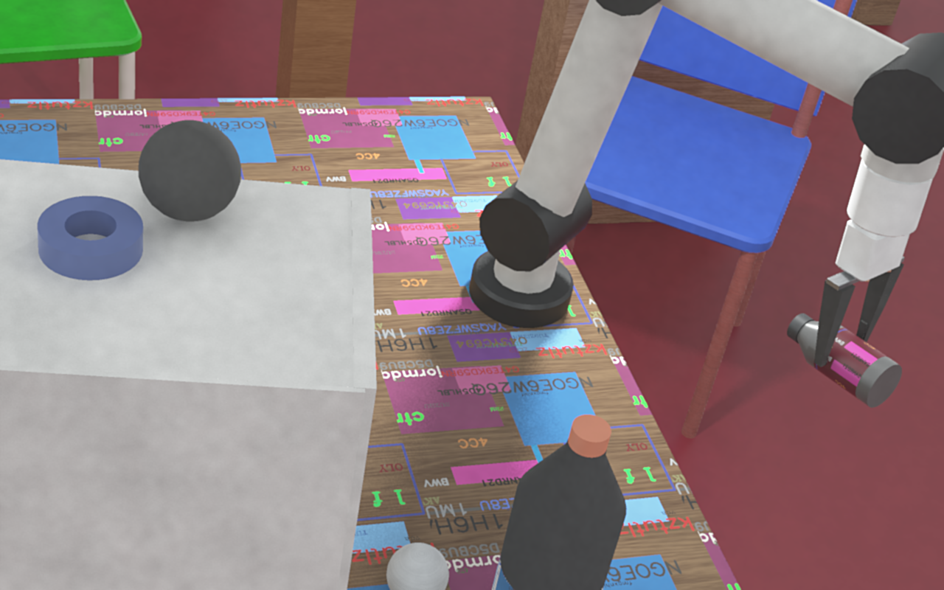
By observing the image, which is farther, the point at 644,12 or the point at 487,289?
the point at 487,289

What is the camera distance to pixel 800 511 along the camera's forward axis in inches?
100.19

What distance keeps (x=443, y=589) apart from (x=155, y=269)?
510 millimetres

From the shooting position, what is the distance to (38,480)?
0.872 metres

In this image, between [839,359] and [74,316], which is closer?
[74,316]

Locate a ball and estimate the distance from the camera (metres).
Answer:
(189, 170), 0.906 metres

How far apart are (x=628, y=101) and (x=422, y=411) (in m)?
1.303

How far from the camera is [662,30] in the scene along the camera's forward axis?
8.734 feet

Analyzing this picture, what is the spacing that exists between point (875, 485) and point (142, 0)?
218.3 centimetres

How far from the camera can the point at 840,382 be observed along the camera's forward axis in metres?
1.464

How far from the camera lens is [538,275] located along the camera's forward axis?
5.360 feet

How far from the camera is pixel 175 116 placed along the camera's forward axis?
1.890 meters

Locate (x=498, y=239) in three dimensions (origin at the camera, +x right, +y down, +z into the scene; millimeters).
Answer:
(29, -63, 1603)

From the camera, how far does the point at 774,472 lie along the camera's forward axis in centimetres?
261.5

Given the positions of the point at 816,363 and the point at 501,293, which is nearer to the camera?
the point at 816,363

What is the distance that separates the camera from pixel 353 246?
95.6 centimetres

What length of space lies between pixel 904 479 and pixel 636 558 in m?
1.416

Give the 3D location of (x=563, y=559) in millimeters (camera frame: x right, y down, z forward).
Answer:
(70, 203, 1096)
